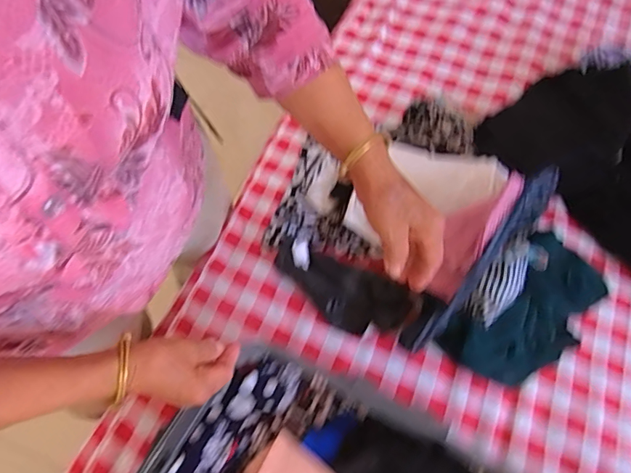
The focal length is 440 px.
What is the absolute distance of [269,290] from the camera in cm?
67.2

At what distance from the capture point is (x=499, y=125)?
763 mm

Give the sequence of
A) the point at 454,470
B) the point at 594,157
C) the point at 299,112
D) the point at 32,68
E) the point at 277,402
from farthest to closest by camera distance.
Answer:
the point at 594,157 > the point at 277,402 > the point at 454,470 > the point at 299,112 > the point at 32,68

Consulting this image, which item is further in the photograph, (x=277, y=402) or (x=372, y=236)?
(x=372, y=236)

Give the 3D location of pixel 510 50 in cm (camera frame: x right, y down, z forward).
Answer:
(38.4, -36.7, 83.9)

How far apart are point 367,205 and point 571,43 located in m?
0.748

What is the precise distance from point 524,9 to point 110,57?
0.931 meters

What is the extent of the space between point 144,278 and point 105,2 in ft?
1.008

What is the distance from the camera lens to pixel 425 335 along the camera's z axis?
557 millimetres

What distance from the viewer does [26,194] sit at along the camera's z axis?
227mm

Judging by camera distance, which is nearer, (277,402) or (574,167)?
(277,402)

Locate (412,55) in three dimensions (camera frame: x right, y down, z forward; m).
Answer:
(0.192, -0.358, 0.856)

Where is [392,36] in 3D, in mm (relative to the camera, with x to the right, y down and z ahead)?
(158, -407, 884)

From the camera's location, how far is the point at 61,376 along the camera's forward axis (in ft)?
1.187

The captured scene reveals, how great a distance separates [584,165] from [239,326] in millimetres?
579

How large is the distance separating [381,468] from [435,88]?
25.53 inches

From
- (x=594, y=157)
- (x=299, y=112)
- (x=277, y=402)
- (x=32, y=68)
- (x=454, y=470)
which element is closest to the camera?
(x=32, y=68)

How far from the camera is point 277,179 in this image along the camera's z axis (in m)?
0.760

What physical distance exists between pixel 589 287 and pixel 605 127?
0.815 ft

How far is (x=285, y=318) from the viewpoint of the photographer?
2.180ft

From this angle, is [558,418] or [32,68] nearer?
[32,68]

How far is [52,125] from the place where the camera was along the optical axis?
8.69 inches

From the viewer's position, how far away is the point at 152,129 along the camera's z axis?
0.963 ft
